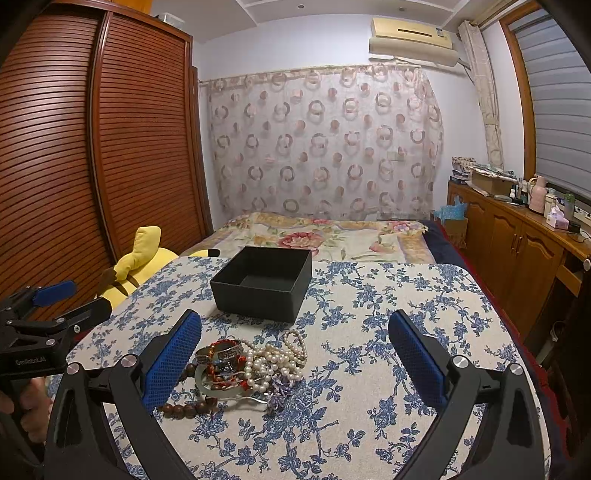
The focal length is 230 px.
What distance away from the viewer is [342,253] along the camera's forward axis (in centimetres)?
112.9

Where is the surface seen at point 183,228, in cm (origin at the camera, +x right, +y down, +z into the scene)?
(-66.2, -7.2, 125.6)

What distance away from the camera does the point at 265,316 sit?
12.52 inches

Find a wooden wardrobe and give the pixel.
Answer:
(90, 164)

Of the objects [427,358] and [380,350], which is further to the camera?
[380,350]

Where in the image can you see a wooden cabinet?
(521, 251)

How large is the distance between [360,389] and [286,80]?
2361 mm

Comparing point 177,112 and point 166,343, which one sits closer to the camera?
point 166,343

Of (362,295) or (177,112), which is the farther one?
(177,112)

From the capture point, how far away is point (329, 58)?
1.69m

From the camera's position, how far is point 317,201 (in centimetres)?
224.0

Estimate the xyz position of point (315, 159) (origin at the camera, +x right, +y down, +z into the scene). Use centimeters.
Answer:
(19.3, -76.1, 209.1)

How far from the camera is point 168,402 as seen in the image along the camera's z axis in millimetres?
184

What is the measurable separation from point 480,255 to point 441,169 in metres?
0.98

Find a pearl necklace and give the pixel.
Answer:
(275,357)

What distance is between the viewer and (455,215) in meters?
1.57

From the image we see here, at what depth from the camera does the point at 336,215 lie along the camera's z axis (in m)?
2.26

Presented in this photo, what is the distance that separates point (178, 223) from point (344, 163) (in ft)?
5.08

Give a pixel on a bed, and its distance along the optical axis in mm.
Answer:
(326, 237), 1315 mm

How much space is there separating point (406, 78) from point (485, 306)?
2.22m

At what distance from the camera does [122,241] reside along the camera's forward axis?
79.7cm
